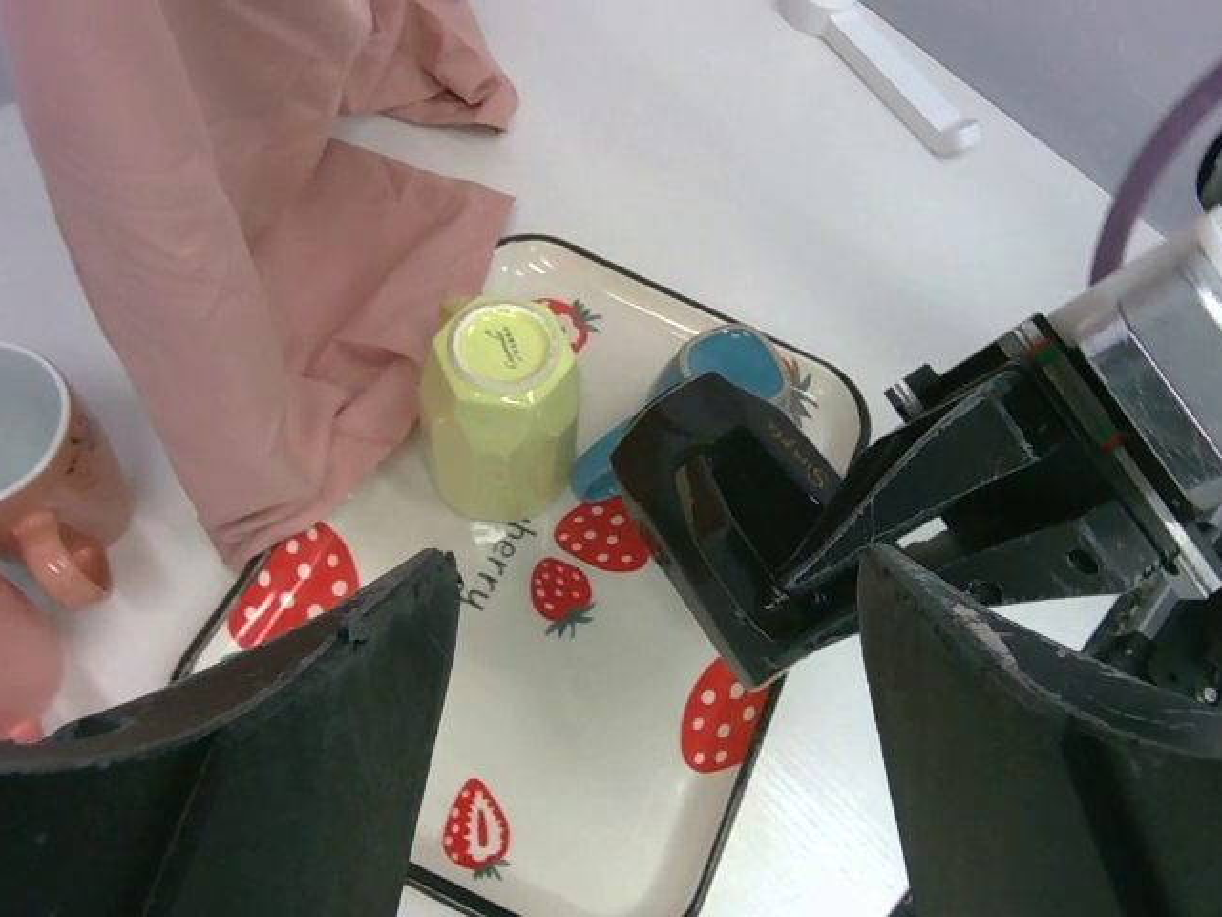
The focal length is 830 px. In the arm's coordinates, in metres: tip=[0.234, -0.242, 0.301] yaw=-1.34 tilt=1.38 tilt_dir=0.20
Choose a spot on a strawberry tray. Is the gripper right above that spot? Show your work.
Strawberry tray: pixel (604, 725)
Spot straight below the gripper: (574, 775)
Offset right in the image ≈ 0.014 m
Offset up in the image ≈ 0.023 m
Image right, in the arm's axes = (cos(yaw), sin(yaw)) = (cos(-1.34), sin(-1.34)) = (0.229, -0.973)
Image up, in the arm's axes = (-sin(yaw), cos(yaw)) = (0.973, 0.229)
Move = offset right * image right + offset up * image up = 0.014 * (0.229, -0.973) + 0.023 * (0.973, 0.229) = (0.026, -0.008) m
Target = tip + move = (0.234, -0.242) + (0.026, -0.008) = (0.260, -0.250) m
Length of the move = sqrt(0.026^2 + (-0.008)^2) = 0.027 m
Lined up (within 0.02 m)? 0.027 >= 0.02, so no
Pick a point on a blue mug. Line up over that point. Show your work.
Blue mug: pixel (728, 352)
Spot straight below the gripper: (574, 775)
Offset right in the image ≈ 0.059 m
Offset up in the image ≈ 0.177 m
Image right, in the arm's axes = (cos(yaw), sin(yaw)) = (cos(-1.34), sin(-1.34)) = (0.229, -0.973)
Image up, in the arm's axes = (-sin(yaw), cos(yaw)) = (0.973, 0.229)
Move = offset right * image right + offset up * image up = 0.059 * (0.229, -0.973) + 0.177 * (0.973, 0.229) = (0.186, -0.017) m
Target = tip + move = (0.234, -0.242) + (0.186, -0.017) = (0.420, -0.259) m
Length of the move = sqrt(0.186^2 + (-0.017)^2) = 0.187 m
Lined up before moving (within 0.02 m)? 0.187 >= 0.02, so no
